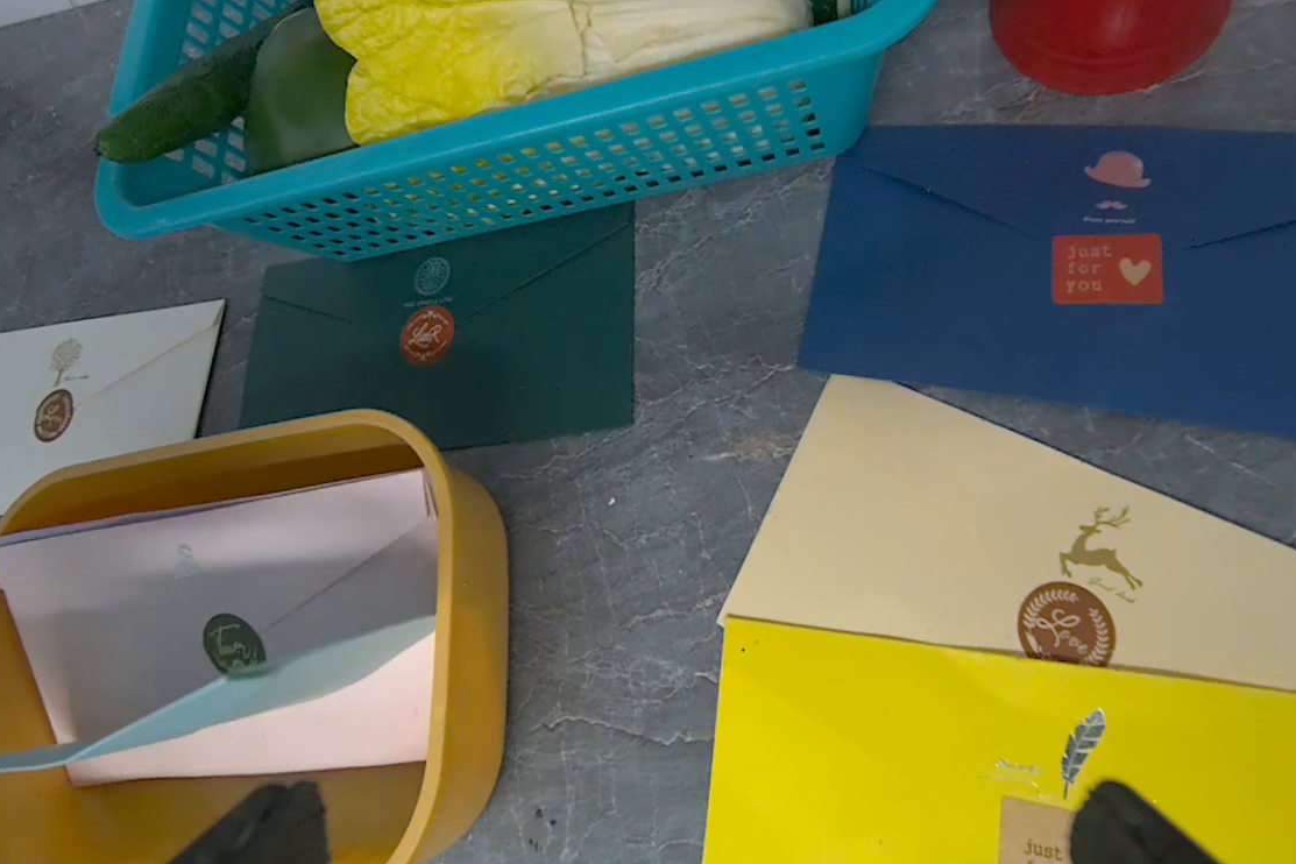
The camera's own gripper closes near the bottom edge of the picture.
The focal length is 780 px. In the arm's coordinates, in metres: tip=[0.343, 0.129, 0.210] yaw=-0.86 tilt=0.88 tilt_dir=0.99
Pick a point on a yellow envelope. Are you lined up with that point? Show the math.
Yellow envelope: at (890, 800)
Spot straight below the gripper: (881, 747)
Gap right in the image ≈ 0.001 m
Gap up in the image ≈ -0.016 m
Image right, in the arm's axes = (cos(yaw), sin(yaw)) = (cos(-0.86), sin(-0.86)) = (0.652, -0.758)
Image up, in the arm's axes = (-sin(yaw), cos(yaw)) = (0.758, 0.652)
Move = gap right × image right + gap up × image up = 0.001 × (0.652, -0.758) + (-0.016) × (0.758, 0.652) = (-0.011, -0.011) m
Goal = tip + move = (0.343, 0.129) + (-0.011, -0.011) = (0.332, 0.118) m
Length of the move = √((-0.011)² + (-0.011)²) = 0.016 m
Lined up (within 0.02 m)? 0.016 < 0.02, so yes
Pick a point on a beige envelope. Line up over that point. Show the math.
Beige envelope: at (936, 533)
Spot straight below the gripper: (881, 747)
Gap right in the image ≈ 0.025 m
Gap up in the image ≈ 0.068 m
Image right, in the arm's axes = (cos(yaw), sin(yaw)) = (cos(-0.86), sin(-0.86)) = (0.652, -0.758)
Image up, in the arm's axes = (-sin(yaw), cos(yaw)) = (0.758, 0.652)
Move = gap right × image right + gap up × image up = 0.025 × (0.652, -0.758) + 0.068 × (0.758, 0.652) = (0.068, 0.025) m
Goal = tip + move = (0.343, 0.129) + (0.068, 0.025) = (0.411, 0.154) m
Length of the move = √(0.068² + 0.025²) = 0.072 m
Lined up before moving (within 0.02 m)? 0.072 ≥ 0.02, so no
